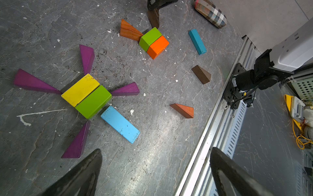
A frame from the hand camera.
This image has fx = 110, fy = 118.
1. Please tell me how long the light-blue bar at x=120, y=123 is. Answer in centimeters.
8.6 cm.
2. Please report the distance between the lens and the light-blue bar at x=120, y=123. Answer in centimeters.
23.0 cm.
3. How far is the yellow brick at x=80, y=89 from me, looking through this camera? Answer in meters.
0.205 m.
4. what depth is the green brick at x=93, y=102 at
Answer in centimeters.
20.8 cm.
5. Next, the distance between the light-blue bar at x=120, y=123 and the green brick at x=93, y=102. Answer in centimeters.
6.7 cm.
